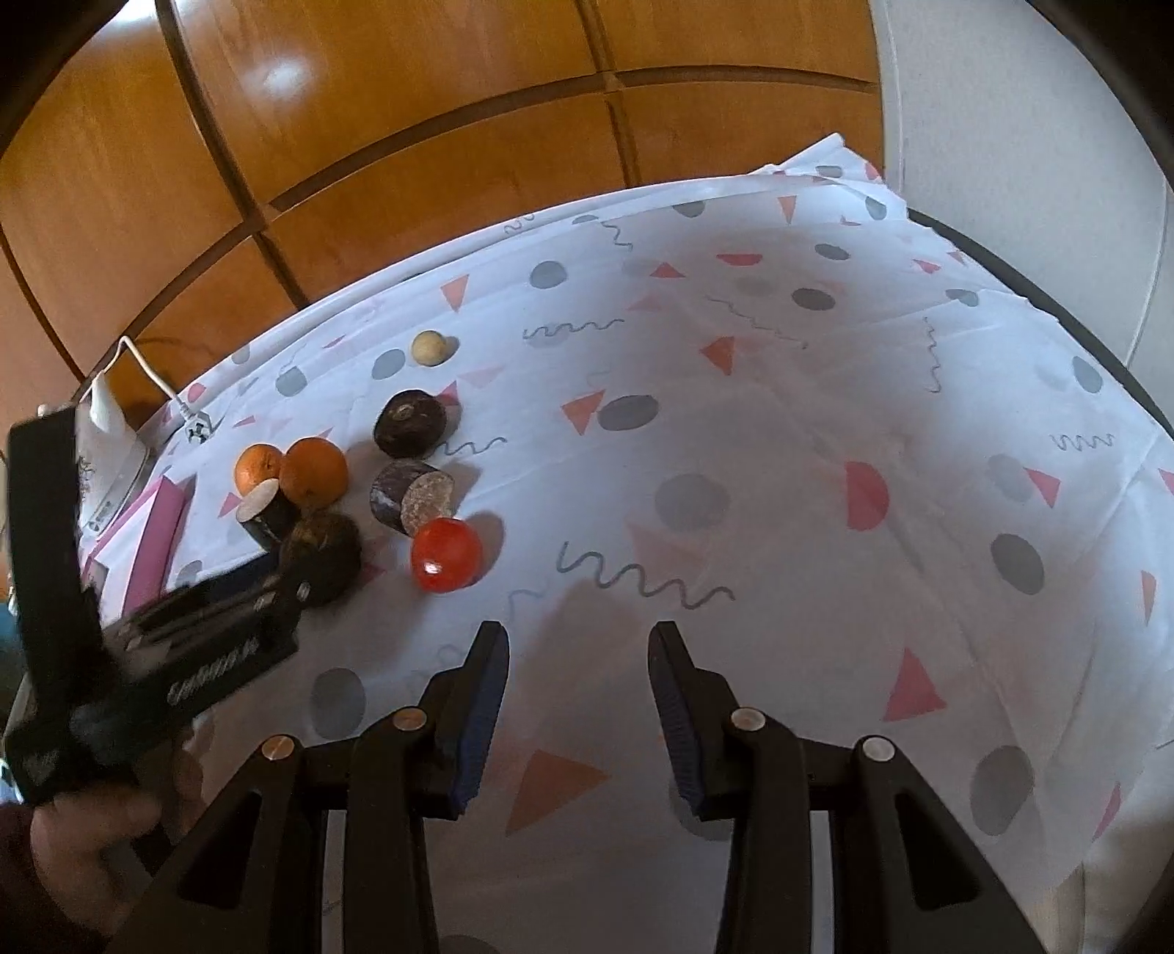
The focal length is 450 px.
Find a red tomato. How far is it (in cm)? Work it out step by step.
Pixel: (446, 548)
Opposite edges: (446, 518), (446, 591)
Size in pixels = 591 - 518 = 73 px
True size ≈ 2.9 cm
Distance = focal length · true size / size in pixels = 450 · 2.9 / 73 = 17.9 cm
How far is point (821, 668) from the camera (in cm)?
12.4
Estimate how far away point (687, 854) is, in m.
0.099
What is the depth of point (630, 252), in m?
0.316
